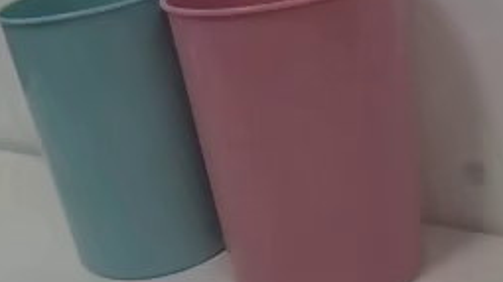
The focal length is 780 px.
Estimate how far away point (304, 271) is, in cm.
53.0
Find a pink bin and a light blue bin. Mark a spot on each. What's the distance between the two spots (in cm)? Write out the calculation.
Pink bin: pixel (302, 101), depth ≈ 47.3 cm
Light blue bin: pixel (105, 93), depth ≈ 55.7 cm
Gap in the image plane ≈ 13.7 cm
Depth gap = 55.7 − 47.3 = 8.4 cm
Distance = √(gap in the image plane² + depth gap²) = √(13.7² + 8.4²) = 16.1 cm
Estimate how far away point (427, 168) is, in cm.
61.0
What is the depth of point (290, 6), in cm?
44.4
